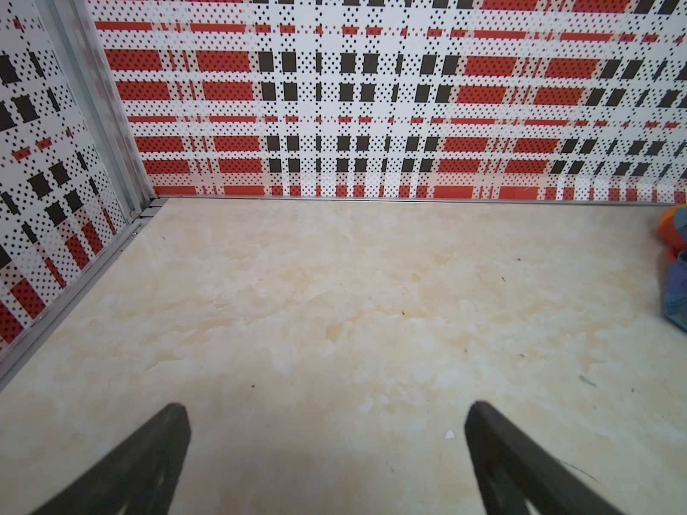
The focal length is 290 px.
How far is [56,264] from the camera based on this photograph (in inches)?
12.96

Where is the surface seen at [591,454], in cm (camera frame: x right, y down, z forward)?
(16.2, 12.1, 20.0)

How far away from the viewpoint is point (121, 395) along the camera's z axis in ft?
0.675

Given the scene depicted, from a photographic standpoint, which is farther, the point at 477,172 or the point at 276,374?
the point at 477,172

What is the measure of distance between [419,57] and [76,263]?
0.526 meters

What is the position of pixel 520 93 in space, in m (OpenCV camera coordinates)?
(0.255, -0.224, 0.434)

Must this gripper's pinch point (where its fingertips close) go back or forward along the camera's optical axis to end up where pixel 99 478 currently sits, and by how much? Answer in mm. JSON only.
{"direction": "back", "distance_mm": 32}

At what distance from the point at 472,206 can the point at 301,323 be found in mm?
327

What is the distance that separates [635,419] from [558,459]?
75 millimetres

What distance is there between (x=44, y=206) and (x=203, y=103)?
22.7 centimetres

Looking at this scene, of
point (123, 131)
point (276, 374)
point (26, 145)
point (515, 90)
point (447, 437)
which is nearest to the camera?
point (447, 437)

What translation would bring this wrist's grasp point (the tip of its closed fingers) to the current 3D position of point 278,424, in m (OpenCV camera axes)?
(-0.039, 0.058, 0.105)

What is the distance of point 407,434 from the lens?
202 millimetres

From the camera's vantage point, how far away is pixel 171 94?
387 mm

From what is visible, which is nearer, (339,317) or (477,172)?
(339,317)

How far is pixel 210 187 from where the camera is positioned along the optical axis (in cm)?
47.4

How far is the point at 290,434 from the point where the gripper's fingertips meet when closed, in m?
0.122

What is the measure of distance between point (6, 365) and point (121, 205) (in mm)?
244

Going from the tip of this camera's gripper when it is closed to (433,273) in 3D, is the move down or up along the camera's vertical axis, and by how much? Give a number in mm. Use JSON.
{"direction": "up", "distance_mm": 33}

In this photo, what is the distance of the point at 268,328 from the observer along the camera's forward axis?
259 mm

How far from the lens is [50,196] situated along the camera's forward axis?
31.7 centimetres

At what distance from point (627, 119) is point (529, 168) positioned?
0.139 meters

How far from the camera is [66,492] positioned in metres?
0.058

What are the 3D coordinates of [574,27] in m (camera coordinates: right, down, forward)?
(0.298, -0.279, 0.389)

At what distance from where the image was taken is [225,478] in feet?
0.567

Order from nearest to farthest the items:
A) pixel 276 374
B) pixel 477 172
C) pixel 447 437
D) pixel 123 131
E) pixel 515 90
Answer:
pixel 447 437 → pixel 276 374 → pixel 123 131 → pixel 515 90 → pixel 477 172

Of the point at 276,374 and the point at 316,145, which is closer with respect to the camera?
the point at 276,374
